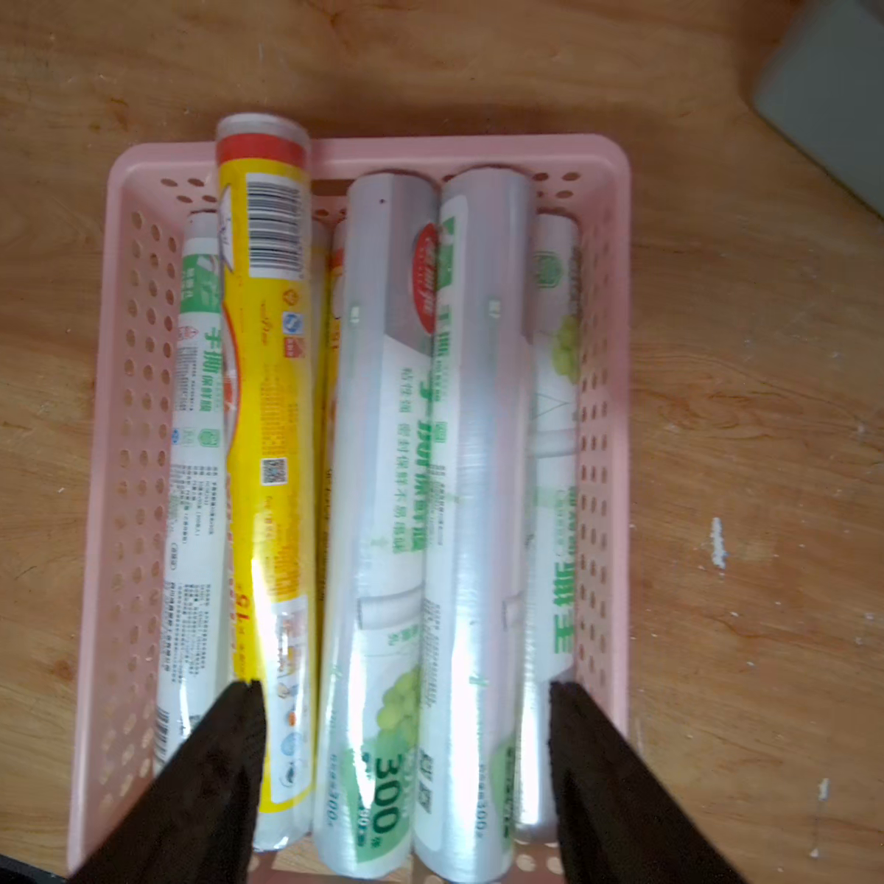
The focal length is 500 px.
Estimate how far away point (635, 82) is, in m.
0.316
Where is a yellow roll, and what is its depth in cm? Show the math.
Location: (267, 428)
Endpoints: (230, 483), (315, 481)
Size in the image = √((315 − 230)² + (483 − 481)²) = 85 px
Actual size ≈ 3.9 cm
Depth = focal length × actual size ÷ size in the image = 500 × 3.9 ÷ 85 = 22.9 cm
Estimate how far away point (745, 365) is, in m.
0.301
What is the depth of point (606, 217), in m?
0.244
